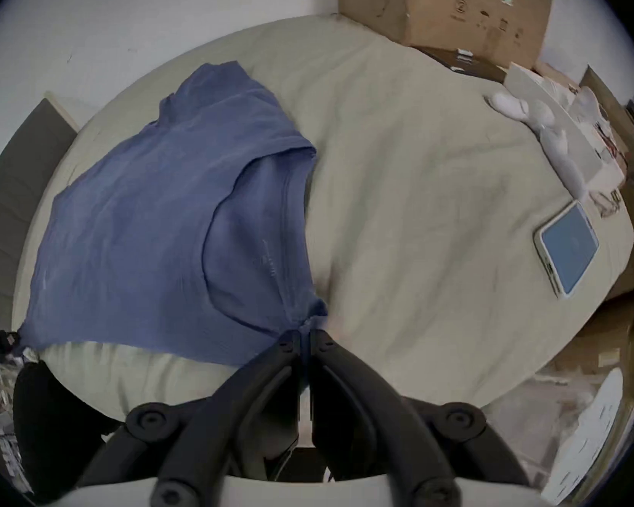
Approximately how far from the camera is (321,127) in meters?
0.20

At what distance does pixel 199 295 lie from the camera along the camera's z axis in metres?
0.15

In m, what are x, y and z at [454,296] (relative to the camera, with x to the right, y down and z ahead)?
(0.104, 0.033, 0.141)

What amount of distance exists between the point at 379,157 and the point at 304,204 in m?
0.09

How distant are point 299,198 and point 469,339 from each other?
172 millimetres

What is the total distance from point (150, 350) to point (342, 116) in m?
0.32

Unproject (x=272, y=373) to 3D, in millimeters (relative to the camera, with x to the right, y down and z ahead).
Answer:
(-16, 45, 72)

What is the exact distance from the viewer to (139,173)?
0.684 feet

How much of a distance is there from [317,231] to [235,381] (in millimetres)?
120

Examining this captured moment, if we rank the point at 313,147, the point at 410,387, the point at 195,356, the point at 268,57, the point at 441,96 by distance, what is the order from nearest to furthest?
1. the point at 410,387
2. the point at 195,356
3. the point at 313,147
4. the point at 441,96
5. the point at 268,57

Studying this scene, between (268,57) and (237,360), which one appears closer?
(237,360)

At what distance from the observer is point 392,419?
4.7 cm

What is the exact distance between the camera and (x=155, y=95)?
344 millimetres

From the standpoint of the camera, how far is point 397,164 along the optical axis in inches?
7.11

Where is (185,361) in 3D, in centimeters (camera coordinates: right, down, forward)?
(-11.1, 9.5, 15.0)

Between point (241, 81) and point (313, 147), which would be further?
point (241, 81)

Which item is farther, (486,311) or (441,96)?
(441,96)

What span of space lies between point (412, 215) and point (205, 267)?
172 millimetres

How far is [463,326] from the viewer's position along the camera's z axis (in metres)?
0.13

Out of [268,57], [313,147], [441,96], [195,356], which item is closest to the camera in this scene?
[195,356]

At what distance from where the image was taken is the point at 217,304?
0.15m

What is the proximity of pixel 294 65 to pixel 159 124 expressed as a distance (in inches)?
9.74

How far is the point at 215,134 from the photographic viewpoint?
0.21 m
